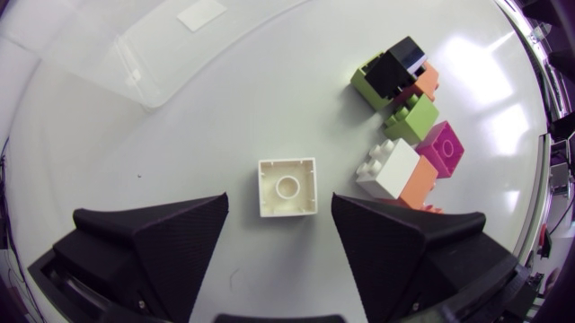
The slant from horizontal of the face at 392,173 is 0°.
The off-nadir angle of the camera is 7°.
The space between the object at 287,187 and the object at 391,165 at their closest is 29 millimetres.
